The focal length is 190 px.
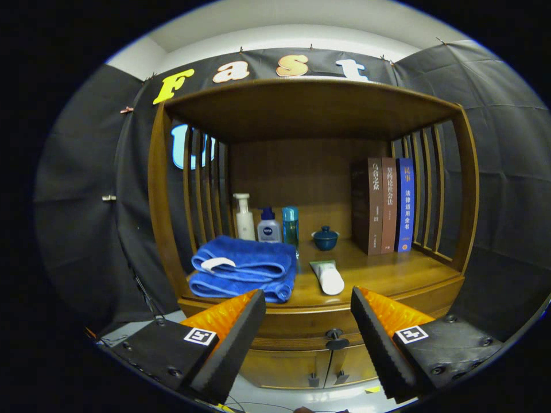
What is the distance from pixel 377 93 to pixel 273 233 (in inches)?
16.71

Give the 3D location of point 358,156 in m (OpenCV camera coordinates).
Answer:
(0.259, -0.189, 0.541)

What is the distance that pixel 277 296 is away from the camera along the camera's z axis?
25.8 cm

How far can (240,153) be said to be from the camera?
573mm

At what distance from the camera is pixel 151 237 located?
95.8 centimetres

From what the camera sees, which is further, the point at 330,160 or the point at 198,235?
the point at 330,160

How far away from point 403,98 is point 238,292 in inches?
17.95

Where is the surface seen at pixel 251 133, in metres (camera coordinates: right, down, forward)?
(-0.073, -0.227, 0.476)

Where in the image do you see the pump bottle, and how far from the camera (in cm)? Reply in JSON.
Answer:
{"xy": [244, 218], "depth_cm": 46.4}

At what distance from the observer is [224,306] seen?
0.358 ft

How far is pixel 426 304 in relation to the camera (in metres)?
0.208

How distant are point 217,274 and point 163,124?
0.979 feet

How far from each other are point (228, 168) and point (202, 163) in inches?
5.15

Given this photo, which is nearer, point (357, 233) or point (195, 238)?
point (195, 238)

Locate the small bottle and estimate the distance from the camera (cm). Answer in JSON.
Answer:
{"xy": [269, 226], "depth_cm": 47.7}

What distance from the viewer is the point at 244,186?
58.2cm

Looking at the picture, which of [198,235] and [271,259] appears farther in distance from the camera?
[198,235]

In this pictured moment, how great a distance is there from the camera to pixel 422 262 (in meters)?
0.307

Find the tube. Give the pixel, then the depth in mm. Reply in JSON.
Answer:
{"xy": [329, 277], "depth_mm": 284}

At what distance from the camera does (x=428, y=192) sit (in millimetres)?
341

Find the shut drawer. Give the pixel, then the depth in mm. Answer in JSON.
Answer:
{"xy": [303, 338], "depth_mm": 241}
